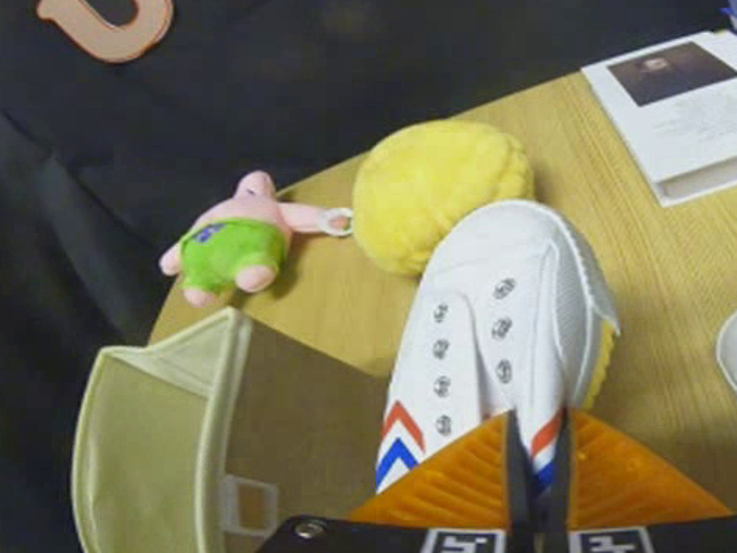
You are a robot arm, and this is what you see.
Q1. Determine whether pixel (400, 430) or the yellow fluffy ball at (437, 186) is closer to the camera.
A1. Pixel (400, 430) is nearer.

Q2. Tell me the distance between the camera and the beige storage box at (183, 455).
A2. Estimated at 35.9 cm.

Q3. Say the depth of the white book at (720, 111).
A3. About 31.3 cm from the camera.

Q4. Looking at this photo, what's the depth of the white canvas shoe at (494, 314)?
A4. Around 15.3 cm.

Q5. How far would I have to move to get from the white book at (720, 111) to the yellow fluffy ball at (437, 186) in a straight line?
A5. Somewhere around 23.9 cm.

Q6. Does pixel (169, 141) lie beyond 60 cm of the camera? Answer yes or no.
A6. Yes.

